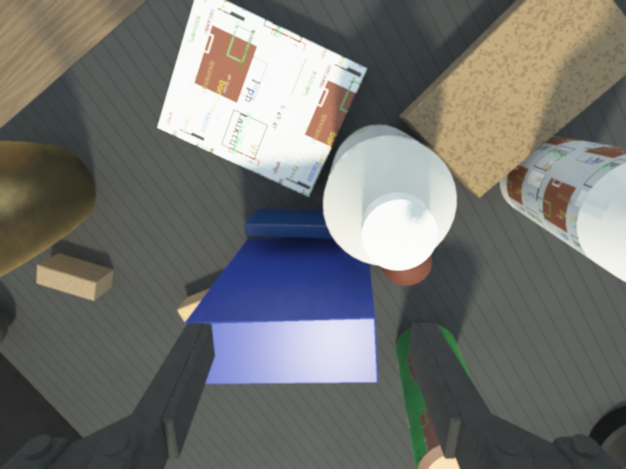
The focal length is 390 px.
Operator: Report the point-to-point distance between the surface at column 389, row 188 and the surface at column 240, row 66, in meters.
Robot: roughly 0.159 m
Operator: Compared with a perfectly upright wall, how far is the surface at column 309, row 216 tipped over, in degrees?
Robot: roughly 0 deg
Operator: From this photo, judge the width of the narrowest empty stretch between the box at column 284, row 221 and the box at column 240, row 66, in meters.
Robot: roughly 0.016 m
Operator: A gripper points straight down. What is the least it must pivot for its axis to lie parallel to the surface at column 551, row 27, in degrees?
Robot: roughly 90 deg
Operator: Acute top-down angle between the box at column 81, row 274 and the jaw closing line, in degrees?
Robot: roughly 16 deg
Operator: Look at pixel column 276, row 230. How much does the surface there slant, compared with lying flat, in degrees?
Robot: roughly 1 deg
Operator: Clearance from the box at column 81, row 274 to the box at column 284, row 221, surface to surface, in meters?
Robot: roughly 0.146 m
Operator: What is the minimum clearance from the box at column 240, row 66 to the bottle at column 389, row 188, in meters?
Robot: roughly 0.005 m
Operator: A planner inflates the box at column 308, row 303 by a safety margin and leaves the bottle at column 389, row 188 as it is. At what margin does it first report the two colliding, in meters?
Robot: roughly 0.019 m
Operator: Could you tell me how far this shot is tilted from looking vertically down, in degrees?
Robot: roughly 20 deg
